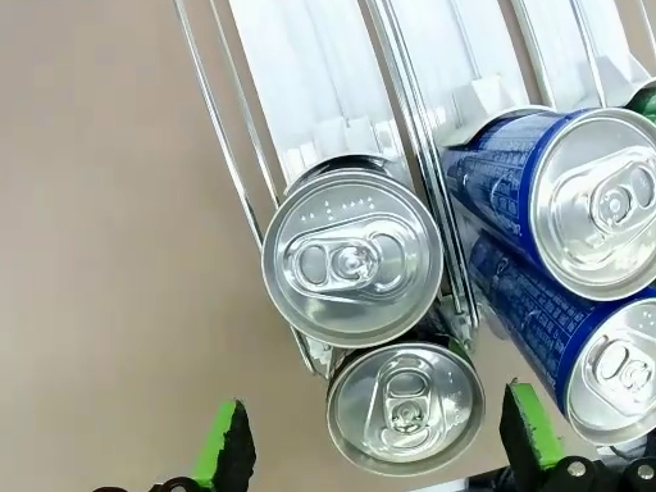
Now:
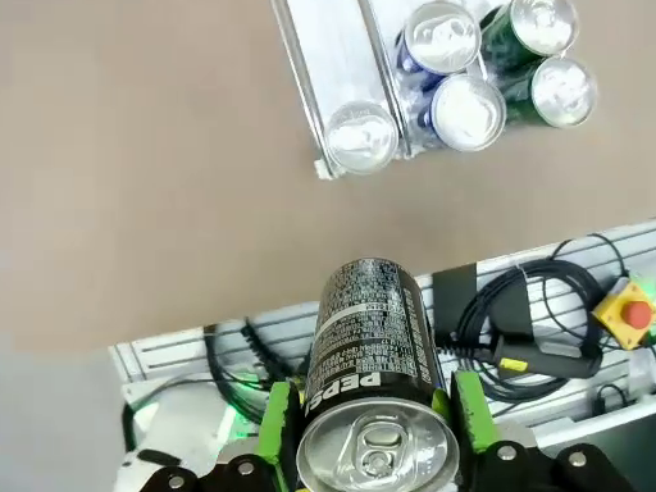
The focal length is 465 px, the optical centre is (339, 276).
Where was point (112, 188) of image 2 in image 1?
[13, 356]
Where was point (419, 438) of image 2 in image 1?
moved
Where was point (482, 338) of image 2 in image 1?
hidden
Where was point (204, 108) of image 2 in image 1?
[118, 248]
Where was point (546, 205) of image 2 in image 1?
hidden
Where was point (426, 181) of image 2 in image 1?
[484, 358]
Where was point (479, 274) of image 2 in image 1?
hidden
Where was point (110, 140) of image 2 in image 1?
out of view
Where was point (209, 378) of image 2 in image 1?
out of view
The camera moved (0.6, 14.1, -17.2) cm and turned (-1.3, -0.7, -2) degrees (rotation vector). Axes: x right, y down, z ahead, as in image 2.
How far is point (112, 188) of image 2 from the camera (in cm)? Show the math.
Match in image 1: (13, 356)
Lens distortion: too large to triangulate
Estimated depth ~ 46.4 cm
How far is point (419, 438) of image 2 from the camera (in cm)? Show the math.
Match in image 1: it moved, so can't triangulate
Estimated depth ~ 12.9 cm
